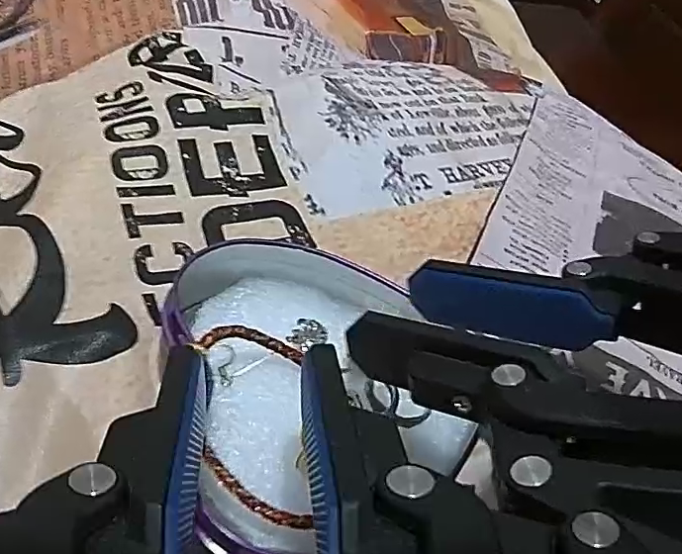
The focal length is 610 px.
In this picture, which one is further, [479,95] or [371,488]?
[479,95]

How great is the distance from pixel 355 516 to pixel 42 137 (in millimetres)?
235

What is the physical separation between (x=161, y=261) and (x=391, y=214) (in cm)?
9.8

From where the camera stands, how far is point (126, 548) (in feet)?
0.232

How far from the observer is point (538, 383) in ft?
0.369

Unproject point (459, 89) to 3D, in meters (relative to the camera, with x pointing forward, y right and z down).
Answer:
(0.330, 0.069, -0.104)

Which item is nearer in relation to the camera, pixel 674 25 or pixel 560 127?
pixel 560 127

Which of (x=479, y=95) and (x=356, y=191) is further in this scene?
(x=479, y=95)

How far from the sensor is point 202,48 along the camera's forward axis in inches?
14.21

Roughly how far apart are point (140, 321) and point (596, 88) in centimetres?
185.9

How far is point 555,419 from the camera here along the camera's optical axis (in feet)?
0.335

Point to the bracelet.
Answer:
(258,508)

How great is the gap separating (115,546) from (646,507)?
8.0 centimetres

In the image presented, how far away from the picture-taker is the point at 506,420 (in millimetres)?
108

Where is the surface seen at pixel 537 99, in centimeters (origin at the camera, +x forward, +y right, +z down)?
(35.6, 12.6, -10.7)

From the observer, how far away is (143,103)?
24.7 centimetres

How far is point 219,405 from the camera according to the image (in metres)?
0.158

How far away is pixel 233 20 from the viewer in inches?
15.43
